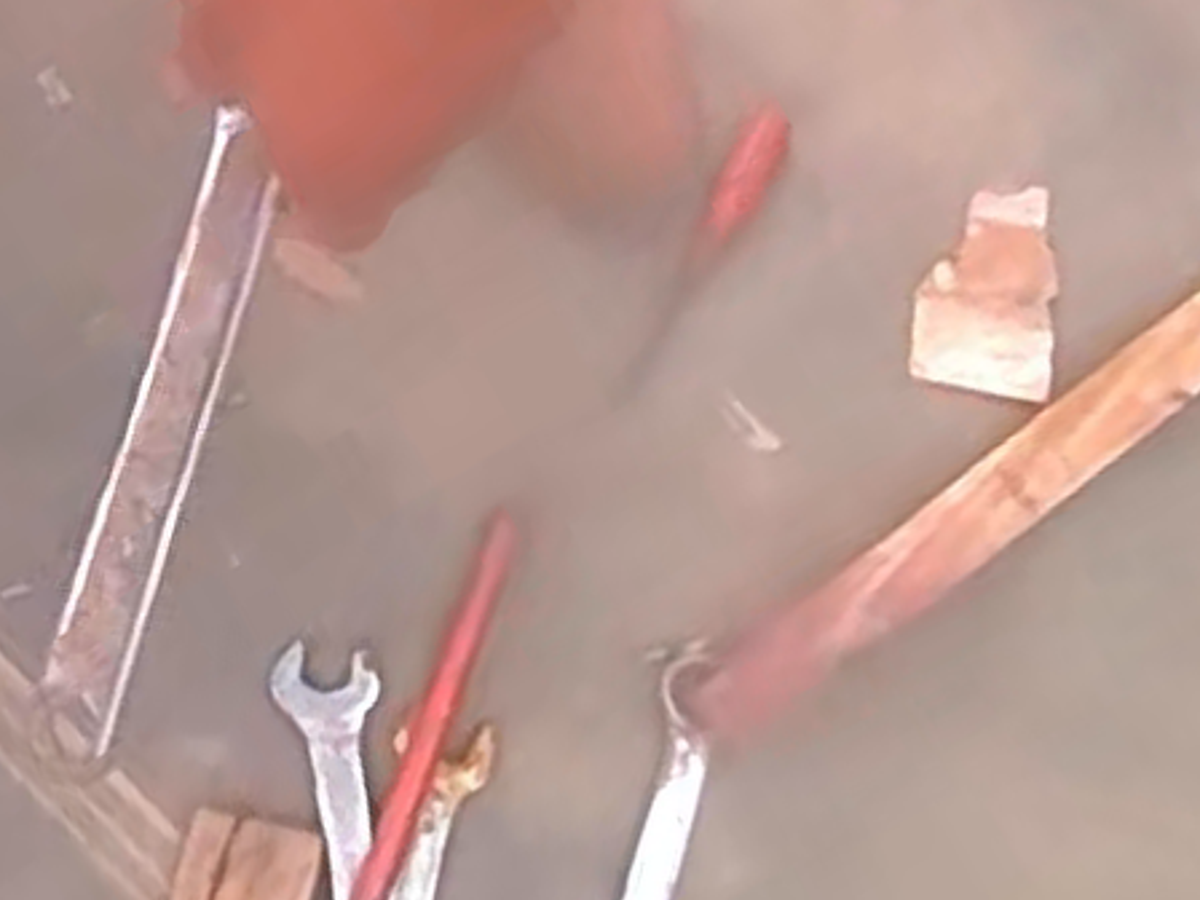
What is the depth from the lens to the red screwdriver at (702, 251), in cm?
75.5
